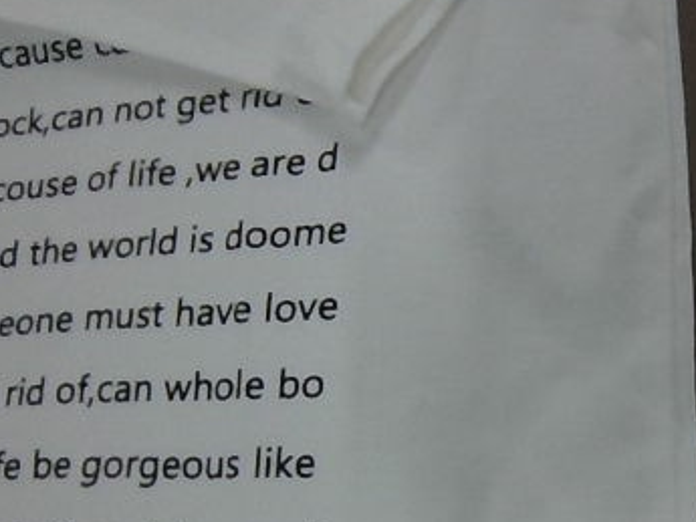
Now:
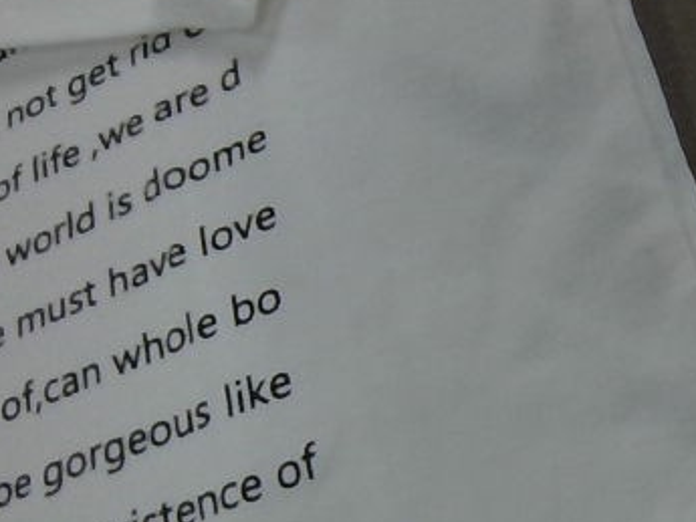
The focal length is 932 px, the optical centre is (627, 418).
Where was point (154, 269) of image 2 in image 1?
[219, 315]
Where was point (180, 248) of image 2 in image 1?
[246, 307]
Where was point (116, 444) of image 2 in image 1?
[151, 462]
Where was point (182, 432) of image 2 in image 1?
[211, 474]
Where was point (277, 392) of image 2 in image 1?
[301, 470]
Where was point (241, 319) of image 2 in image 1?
[285, 393]
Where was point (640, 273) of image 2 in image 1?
[629, 490]
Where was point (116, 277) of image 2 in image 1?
[183, 308]
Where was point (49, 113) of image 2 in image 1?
[155, 123]
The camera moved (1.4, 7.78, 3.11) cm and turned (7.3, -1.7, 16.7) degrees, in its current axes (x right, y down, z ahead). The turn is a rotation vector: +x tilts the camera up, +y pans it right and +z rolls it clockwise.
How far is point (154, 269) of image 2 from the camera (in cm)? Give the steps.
Same point in image 1: (219, 315)
Lens distortion: small
With the camera's turn undone = (219, 315) rotated by (-7.3, 1.7, -16.7) degrees = (255, 549)
Shift in y = 549 - 269 = 280 px
Pixels from centre = 549 - 418 = 131 px
Depth = (focal length * move down - pixels from centre * move ahead) / shift = (932 * 7.78 - 131 * 3.11) / 280 = (7250.96 - 407.41) / 280 = 6843.55 / 280 = 24.4 cm
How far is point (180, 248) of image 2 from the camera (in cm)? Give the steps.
Same point in image 1: (246, 307)
Lens distortion: small
With the camera's turn undone = (246, 307) rotated by (-7.3, 1.7, -16.7) degrees = (279, 534)
Shift in y = 534 - 248 = 286 px
Pixels from centre = 534 - 418 = 116 px
Depth = (focal length * move down - pixels from centre * move ahead) / shift = (932 * 7.78 - 116 * 3.11) / 286 = (7250.96 - 360.76) / 286 = 6890.2 / 286 = 24.1 cm
